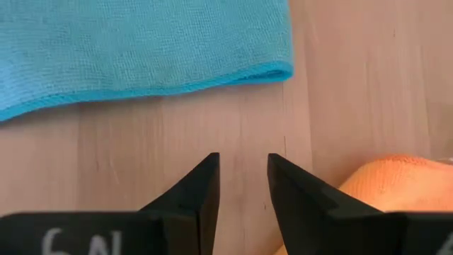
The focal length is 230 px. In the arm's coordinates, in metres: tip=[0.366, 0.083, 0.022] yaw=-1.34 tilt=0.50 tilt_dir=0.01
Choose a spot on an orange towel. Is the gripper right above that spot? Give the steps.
Orange towel: pixel (401, 183)
Going straight down, the gripper lands at: (236, 165)
Error right in the image: about 0.092 m
Error up in the image: about -0.010 m
Image right, in the arm's axes = (cos(yaw), sin(yaw)) = (cos(-1.34), sin(-1.34)) = (0.229, -0.973)
Image up, in the arm's axes = (-sin(yaw), cos(yaw)) = (0.973, 0.229)
Move = error right * image right + error up * image up = 0.092 * (0.229, -0.973) + (-0.010) * (0.973, 0.229) = (0.011, -0.092) m
Goal = tip + move = (0.366, 0.083) + (0.011, -0.092) = (0.377, -0.009) m
Distance to move = sqrt(0.011^2 + (-0.092)^2) = 0.093 m
Lined up (within 0.02 m)? 0.093 >= 0.02, so no
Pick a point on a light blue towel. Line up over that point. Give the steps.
Light blue towel: pixel (90, 49)
Going straight down, the gripper lands at: (236, 165)
Error right in the image: about -0.083 m
Error up in the image: about 0.062 m
Image right, in the arm's axes = (cos(yaw), sin(yaw)) = (cos(-1.34), sin(-1.34)) = (0.229, -0.973)
Image up, in the arm's axes = (-sin(yaw), cos(yaw)) = (0.973, 0.229)
Move = error right * image right + error up * image up = -0.083 * (0.229, -0.973) + 0.062 * (0.973, 0.229) = (0.041, 0.095) m
Goal = tip + move = (0.366, 0.083) + (0.041, 0.095) = (0.407, 0.178) m
Distance to move = sqrt(0.041^2 + 0.095^2) = 0.103 m
Lined up before moving (within 0.02 m)? 0.103 >= 0.02, so no
